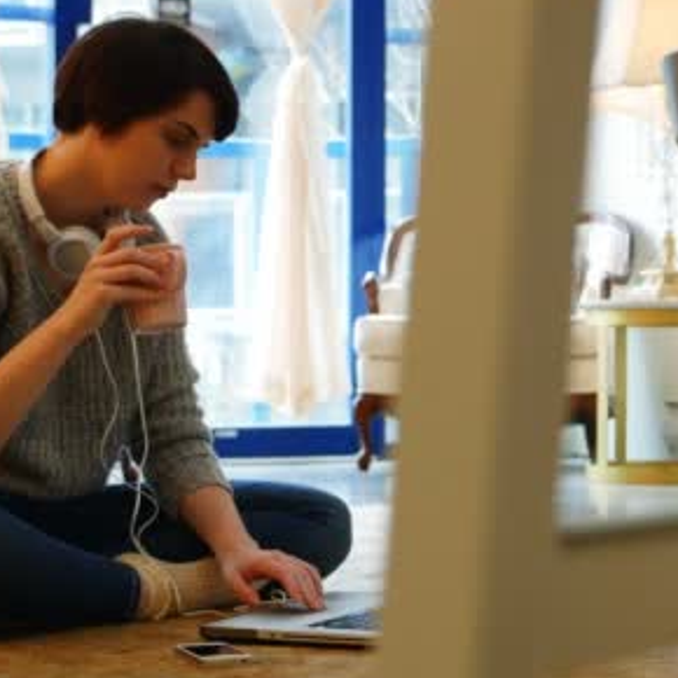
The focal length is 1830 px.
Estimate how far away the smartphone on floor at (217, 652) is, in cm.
176.8
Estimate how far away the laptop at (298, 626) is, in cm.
185.9
